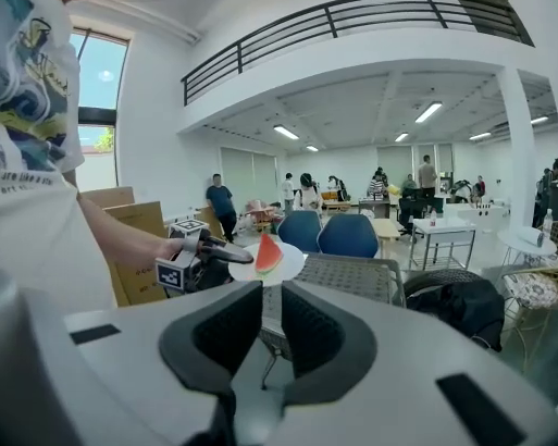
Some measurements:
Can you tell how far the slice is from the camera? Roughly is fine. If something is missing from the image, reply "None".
0.3 m
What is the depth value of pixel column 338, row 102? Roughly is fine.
2.4 m
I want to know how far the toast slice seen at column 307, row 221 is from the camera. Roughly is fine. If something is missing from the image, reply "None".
None
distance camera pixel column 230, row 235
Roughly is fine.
3.6 m
